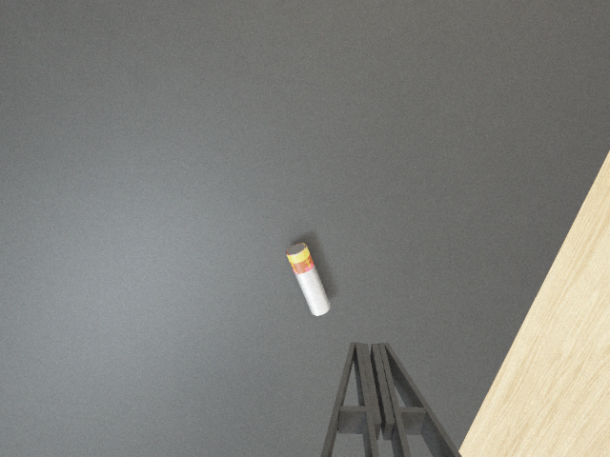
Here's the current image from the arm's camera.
1. how far away is the battery near (x=308, y=279) from the camera in this shot
0.350 metres
2. Which of these two is further from the camera: the point at (x=213, y=228), the point at (x=537, y=409)?
The point at (x=537, y=409)
3. the camera and the point at (x=525, y=210) more than 0.7 metres apart?
No
